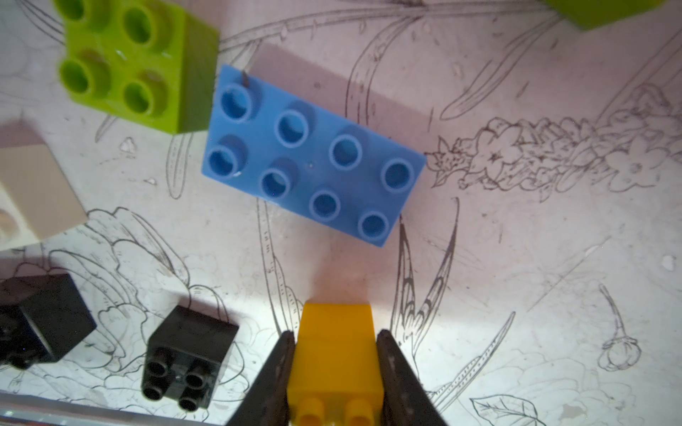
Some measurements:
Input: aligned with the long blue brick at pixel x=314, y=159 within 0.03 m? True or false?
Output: false
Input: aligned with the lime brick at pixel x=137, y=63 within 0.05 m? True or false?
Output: false
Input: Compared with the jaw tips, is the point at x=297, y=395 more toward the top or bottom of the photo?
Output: bottom
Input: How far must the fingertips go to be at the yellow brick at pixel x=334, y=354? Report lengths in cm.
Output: 0.9 cm
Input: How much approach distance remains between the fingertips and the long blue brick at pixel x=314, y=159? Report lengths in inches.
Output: 0.3 in
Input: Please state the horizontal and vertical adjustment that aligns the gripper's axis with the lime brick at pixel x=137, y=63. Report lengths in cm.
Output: 5.4 cm to the left and 9.2 cm up
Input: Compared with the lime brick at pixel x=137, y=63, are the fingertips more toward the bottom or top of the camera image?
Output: bottom
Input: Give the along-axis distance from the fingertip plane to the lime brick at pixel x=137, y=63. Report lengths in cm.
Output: 1.1 cm
